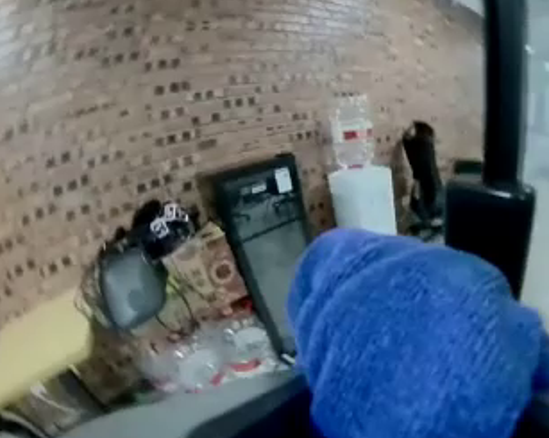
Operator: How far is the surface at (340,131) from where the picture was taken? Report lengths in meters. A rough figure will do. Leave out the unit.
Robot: 1.3
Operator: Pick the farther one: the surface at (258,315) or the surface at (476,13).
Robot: surface at (476,13)
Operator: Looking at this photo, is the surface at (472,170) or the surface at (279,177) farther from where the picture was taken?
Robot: surface at (472,170)
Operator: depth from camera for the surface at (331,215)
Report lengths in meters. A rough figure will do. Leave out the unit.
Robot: 1.7
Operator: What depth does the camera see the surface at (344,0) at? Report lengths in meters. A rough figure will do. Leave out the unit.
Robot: 1.4
